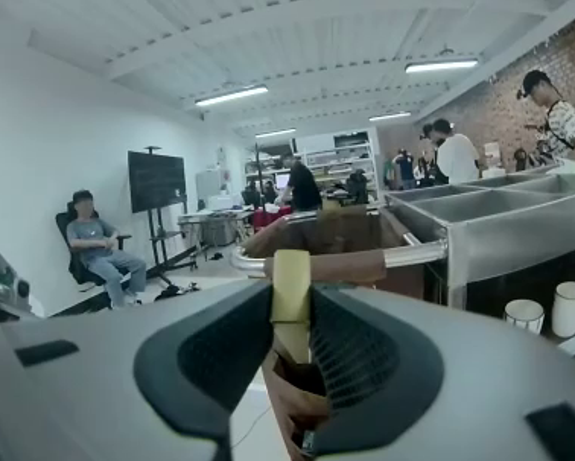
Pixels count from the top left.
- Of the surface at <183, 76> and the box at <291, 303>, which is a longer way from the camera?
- That's the surface at <183, 76>.
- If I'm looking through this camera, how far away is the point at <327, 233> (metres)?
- 0.68 m from the camera.
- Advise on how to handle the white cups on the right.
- Grip gently and keep upright.
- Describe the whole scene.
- A gripper with dark ribbed fingers holds a yellowish object in front of a cart-like frame with brown sides, beside a metal counter with compartments. Behind it is a white-ceilinged workroom with a seated person on the left, a large screen on a stand, and several people standing near shelves and a brick wall.
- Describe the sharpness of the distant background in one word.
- Blurry
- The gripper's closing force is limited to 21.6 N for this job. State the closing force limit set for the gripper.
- The gripper's closing force limit is 21.6 N.
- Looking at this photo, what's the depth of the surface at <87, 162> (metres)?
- Roughly 2.26 m.
